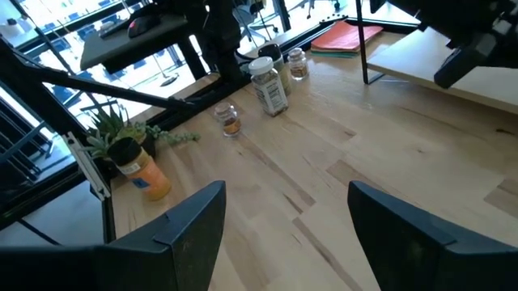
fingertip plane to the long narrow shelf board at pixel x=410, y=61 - 14.5 inches
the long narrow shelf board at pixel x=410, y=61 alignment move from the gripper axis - 9.3 inches right, 1.5 inches up
